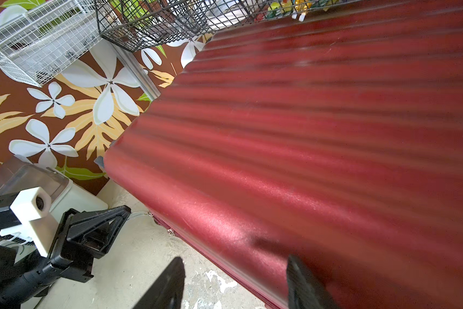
> What's the planar correction from the current tool axis to the suitcase at (x=315, y=144)?
5.3 centimetres to the right, then 4.3 centimetres up.
> What advance is still needed to bring the fingertips level with the suitcase at (x=315, y=144)?
5.4 centimetres.
